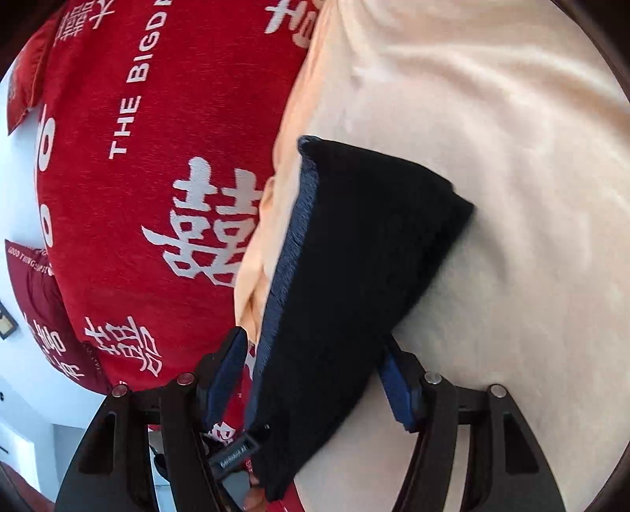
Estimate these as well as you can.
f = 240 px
Operator: distance camera the red blanket at (138, 197)
Report lengths in inches.
Robot: Approx. 10.2 in.
Operator: What distance separates pixel (154, 203) from the camera (inches)?
Robot: Approx. 10.5 in.
Operator: In this photo, does pixel (425, 399) lie less than 1.3 in from the point the shot was taken from? Write 1 for yes and 0 for no.
Robot: 0
Operator: If I'm looking through this camera, how far away is pixel (406, 124) (inches)?
Robot: Approx. 4.9 in.
Operator: Pixel (146, 213) and the red blanket at (138, 197): distance (inches)?
Robot: Approx. 1.0 in.
